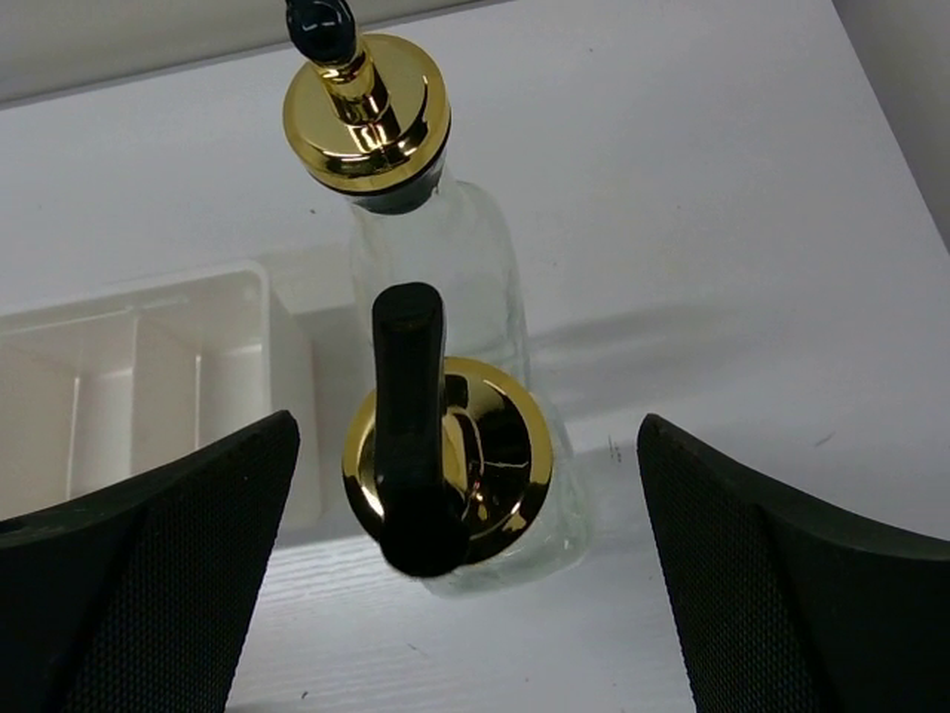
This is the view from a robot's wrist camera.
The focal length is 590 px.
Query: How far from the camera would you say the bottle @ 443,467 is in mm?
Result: Approx. 66mm.
